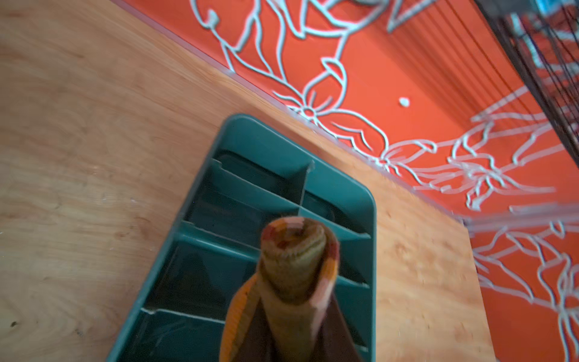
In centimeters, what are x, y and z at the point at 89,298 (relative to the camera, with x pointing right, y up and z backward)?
(-18.2, -10.3, -18.1)

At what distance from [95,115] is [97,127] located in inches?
0.57

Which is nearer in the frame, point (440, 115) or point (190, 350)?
point (190, 350)

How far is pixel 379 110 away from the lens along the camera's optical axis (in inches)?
15.15

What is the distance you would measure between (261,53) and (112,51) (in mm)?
194

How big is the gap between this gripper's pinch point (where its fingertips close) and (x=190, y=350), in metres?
0.191

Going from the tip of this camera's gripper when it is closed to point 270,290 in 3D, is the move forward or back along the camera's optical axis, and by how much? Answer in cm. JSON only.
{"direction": "back", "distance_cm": 2.1}

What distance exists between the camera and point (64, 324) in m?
0.169

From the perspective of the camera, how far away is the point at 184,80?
29.2cm

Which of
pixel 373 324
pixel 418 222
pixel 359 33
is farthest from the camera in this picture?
pixel 418 222

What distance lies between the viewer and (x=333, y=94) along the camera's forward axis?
1.223 ft

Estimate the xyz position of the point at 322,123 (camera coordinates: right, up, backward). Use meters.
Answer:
(0.060, 0.102, -0.434)

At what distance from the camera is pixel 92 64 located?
238 mm

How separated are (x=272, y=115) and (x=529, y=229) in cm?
79.4

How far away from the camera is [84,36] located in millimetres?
242

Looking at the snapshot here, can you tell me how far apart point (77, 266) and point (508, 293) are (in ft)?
3.037

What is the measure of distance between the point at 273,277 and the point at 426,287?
20.21 inches

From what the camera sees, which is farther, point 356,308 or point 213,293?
point 356,308

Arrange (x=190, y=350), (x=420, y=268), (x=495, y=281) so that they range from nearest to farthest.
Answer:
(x=190, y=350), (x=420, y=268), (x=495, y=281)

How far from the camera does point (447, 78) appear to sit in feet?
1.033

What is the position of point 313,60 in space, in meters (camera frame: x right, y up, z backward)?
(0.031, 0.171, -0.327)

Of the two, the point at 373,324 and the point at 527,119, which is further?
the point at 527,119

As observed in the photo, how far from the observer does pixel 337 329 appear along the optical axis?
2.58 inches

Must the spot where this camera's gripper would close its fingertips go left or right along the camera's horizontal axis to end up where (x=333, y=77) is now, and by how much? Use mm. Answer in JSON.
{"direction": "right", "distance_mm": 67}

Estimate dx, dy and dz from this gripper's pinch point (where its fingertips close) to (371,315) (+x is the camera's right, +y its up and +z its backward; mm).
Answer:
(92, -103, -143)

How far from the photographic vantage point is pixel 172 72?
0.942 ft

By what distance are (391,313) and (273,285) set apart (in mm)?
399
